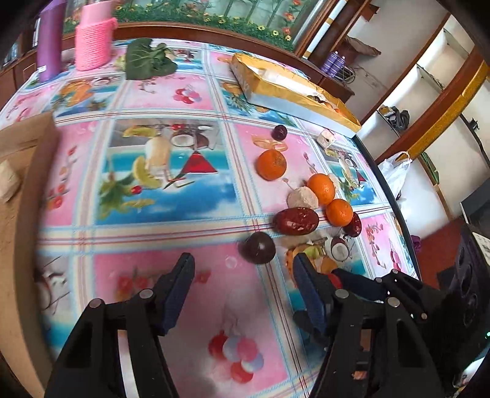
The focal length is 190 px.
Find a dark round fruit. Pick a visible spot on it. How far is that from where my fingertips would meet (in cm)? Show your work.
Where the fingertips would meet: pixel (243, 255), depth ≈ 13.1 cm
Dark round fruit: pixel (257, 249), depth ≈ 13.1 cm
Ahead = object depth - fingertip depth = 13.1 - 13.1 = 0.0 cm
Right of the fingertips ≈ 1.0 cm
Down from the fingertips ≈ -0.4 cm
Distance = √(ahead² + right² + down²) = √(0.0² + 1.0² + (-0.4)²) = 1.1 cm
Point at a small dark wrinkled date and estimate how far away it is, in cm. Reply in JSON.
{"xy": [296, 221], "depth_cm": 15.4}
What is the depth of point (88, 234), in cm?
10.4
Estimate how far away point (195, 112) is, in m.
0.212
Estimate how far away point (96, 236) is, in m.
0.106
